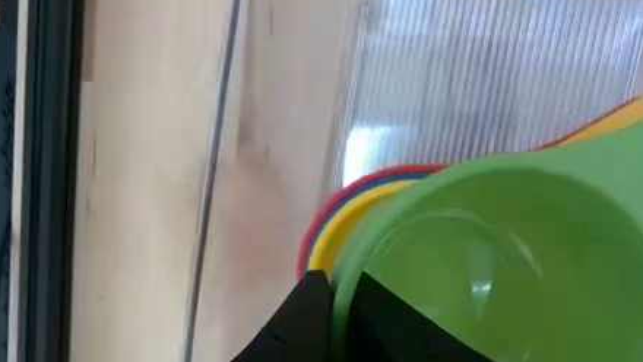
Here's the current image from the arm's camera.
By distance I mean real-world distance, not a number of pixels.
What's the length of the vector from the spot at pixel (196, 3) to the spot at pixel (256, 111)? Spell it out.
sixty-six millimetres

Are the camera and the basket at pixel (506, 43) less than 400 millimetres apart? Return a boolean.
true

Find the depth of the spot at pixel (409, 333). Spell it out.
seventy-two millimetres

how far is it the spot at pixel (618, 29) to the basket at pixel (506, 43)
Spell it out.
forty-three millimetres

